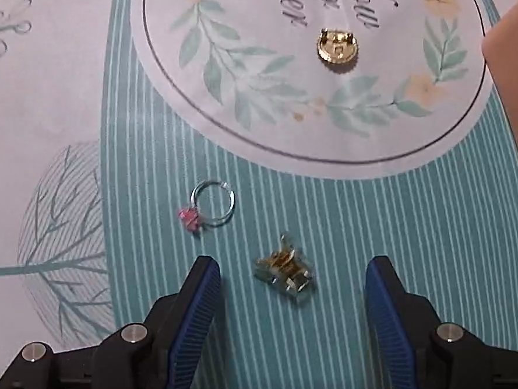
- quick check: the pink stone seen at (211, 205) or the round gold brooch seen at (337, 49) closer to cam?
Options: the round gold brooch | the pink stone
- the pink stone
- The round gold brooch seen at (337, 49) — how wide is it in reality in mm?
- 19mm.
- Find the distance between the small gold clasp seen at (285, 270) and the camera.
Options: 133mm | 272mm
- 133mm
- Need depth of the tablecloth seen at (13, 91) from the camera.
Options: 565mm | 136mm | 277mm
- 136mm
